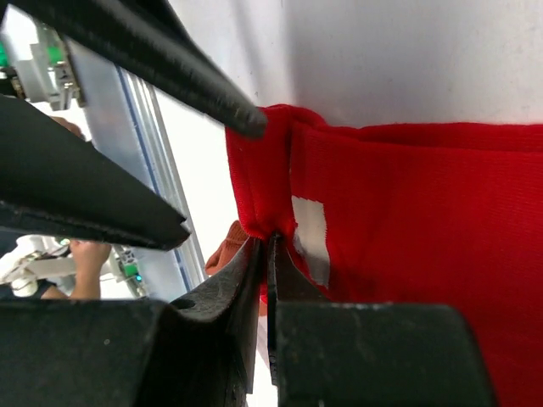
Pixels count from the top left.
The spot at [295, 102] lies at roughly 13.3 cm from the camera.
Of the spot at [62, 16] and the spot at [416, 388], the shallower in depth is the spot at [416, 388].
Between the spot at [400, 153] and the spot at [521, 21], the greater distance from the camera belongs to the spot at [400, 153].
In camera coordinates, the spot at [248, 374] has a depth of 8.4 cm.
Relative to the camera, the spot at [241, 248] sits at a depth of 12.7 cm.
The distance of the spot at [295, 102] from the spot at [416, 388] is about 11.8 cm.
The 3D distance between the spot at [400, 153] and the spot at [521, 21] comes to 3.8 cm.
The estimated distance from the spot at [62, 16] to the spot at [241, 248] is 9.0 cm.
